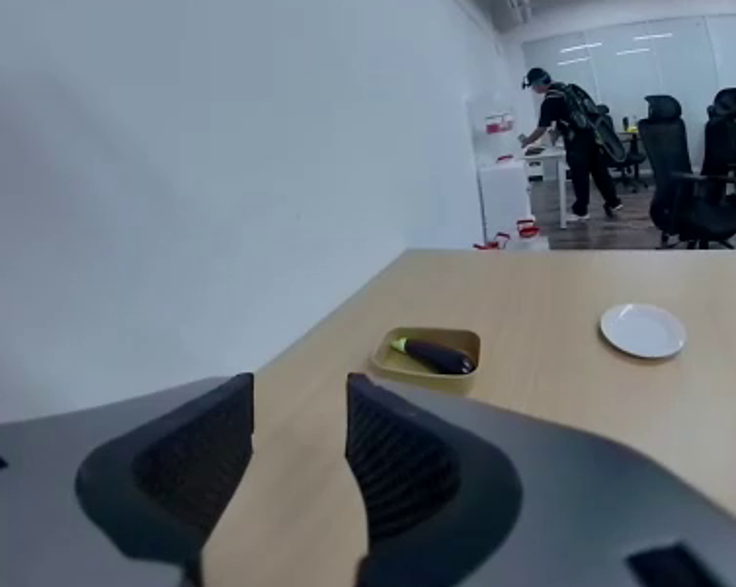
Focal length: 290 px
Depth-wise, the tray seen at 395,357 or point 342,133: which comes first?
The tray seen at 395,357 is nearer the lens.
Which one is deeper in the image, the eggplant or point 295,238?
Point 295,238, by depth.
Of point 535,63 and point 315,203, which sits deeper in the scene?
Point 535,63, it's more distant.
